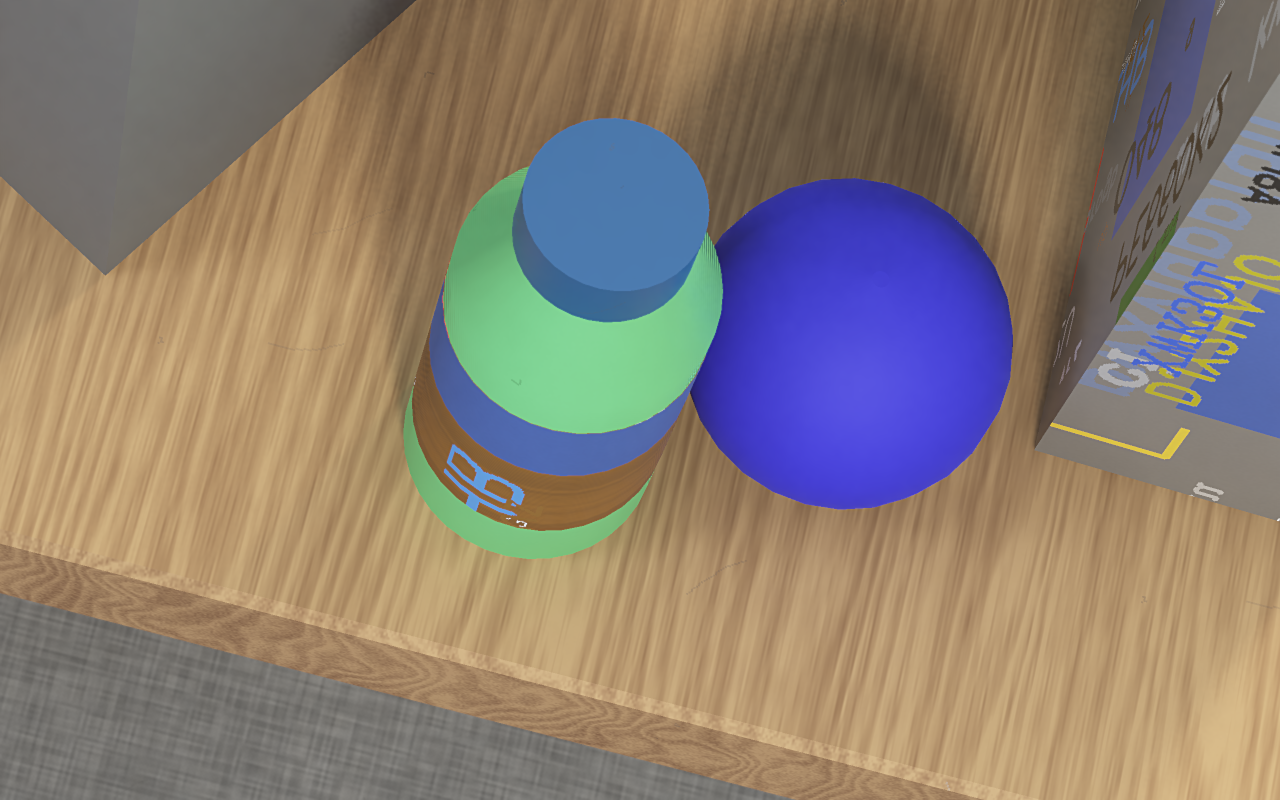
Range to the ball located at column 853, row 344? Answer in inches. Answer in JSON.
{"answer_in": 31.0}
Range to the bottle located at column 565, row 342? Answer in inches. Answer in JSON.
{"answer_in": 29.4}
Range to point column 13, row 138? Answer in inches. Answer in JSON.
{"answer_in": 32.1}
